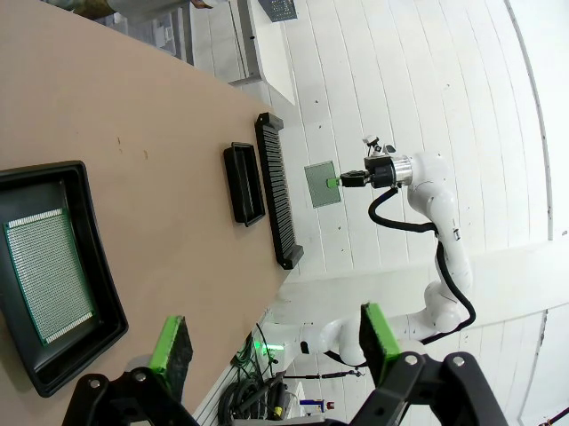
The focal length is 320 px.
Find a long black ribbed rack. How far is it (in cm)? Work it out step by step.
Pixel: (289, 252)
Endpoints: (266, 112), (291, 268)
Span in pixels = sqrt((291 - 266)^2 + (268 - 112)^2) = 158 px
Physical span ≈ 47.4 cm
Distance = focal length * physical span / span in pixels = 320 * 47.4 / 158 = 96.0 cm
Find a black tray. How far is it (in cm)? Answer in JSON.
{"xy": [36, 190], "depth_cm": 24.3}
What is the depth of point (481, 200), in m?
1.841
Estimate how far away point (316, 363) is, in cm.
227.9
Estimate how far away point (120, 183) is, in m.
0.368
